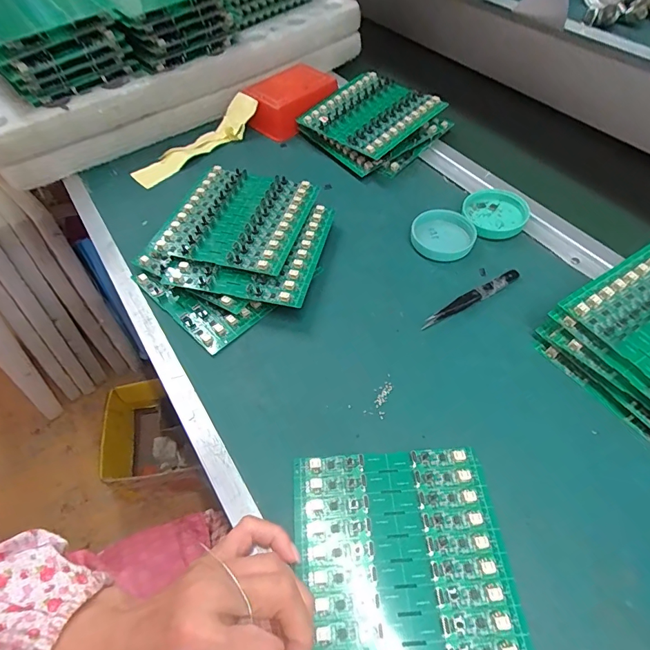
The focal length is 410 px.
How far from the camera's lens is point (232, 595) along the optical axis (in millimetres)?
224

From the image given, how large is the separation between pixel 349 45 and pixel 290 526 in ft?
2.36

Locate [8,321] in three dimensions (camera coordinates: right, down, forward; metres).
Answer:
(-0.716, -0.009, 0.936)

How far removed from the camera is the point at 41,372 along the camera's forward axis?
1.06m

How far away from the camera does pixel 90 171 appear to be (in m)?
0.53

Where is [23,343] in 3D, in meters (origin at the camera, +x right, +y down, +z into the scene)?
(-0.720, 0.044, 0.989)

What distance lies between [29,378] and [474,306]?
1118mm

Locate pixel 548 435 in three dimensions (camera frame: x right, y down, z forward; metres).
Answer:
(0.171, 0.085, 0.316)

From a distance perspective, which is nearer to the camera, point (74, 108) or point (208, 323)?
point (208, 323)

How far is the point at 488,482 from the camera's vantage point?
0.965 feet

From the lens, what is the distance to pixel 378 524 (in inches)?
10.93

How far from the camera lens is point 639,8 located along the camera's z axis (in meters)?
0.74

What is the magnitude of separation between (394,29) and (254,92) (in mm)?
299

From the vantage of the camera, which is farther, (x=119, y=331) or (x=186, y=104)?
(x=119, y=331)

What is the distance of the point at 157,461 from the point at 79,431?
0.26 metres

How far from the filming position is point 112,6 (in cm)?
50.8

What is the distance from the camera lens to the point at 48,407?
1143 mm

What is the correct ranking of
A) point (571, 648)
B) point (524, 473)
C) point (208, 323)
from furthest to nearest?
point (208, 323)
point (524, 473)
point (571, 648)

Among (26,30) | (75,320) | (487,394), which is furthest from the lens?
(75,320)

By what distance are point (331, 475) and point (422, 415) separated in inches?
3.41

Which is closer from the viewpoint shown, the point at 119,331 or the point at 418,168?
the point at 418,168

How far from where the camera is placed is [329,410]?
331mm

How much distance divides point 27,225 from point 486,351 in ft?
2.91
